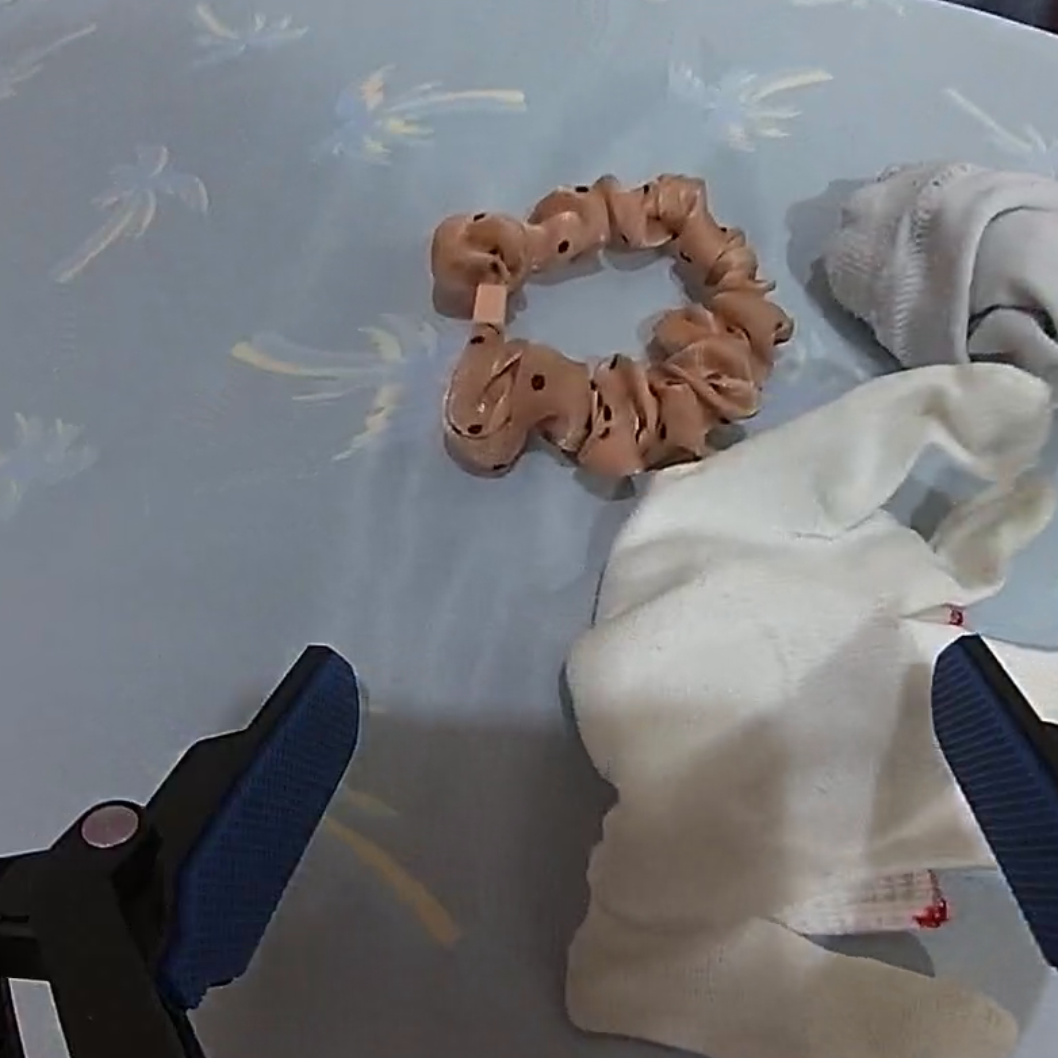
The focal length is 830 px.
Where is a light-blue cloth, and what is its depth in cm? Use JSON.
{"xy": [54, 421], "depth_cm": 14.5}
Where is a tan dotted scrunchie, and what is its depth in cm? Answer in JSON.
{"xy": [625, 414], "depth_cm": 14.6}
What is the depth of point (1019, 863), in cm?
7.9
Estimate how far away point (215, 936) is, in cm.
6.2
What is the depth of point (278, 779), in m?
0.084
